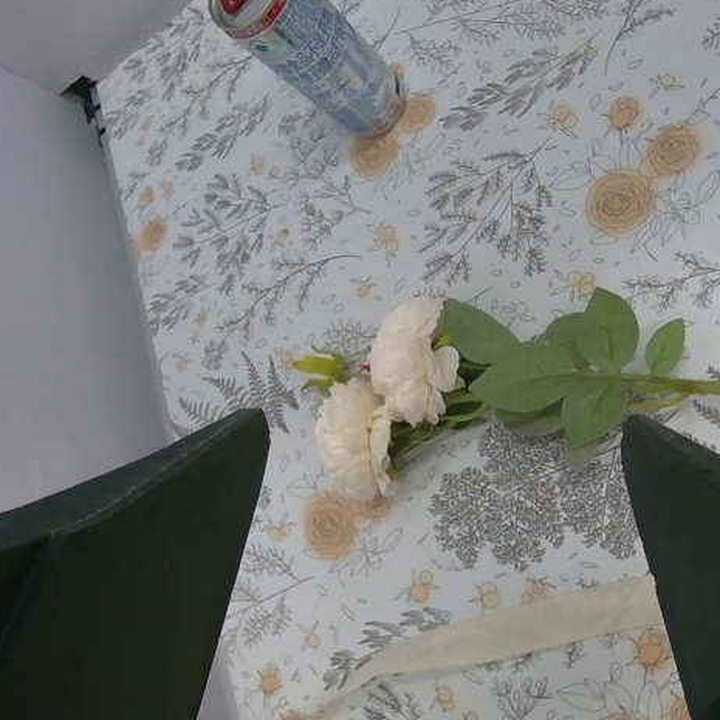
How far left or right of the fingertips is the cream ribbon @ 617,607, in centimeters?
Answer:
right: 9.4
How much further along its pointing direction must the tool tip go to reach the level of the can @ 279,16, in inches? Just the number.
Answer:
10.1
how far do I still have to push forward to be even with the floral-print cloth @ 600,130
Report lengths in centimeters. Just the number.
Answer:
25.9
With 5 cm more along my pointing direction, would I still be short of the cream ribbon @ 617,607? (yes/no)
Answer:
No
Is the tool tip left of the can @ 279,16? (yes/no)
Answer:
No
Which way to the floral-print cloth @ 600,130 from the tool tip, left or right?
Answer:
right
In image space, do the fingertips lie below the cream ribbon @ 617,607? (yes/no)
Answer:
No
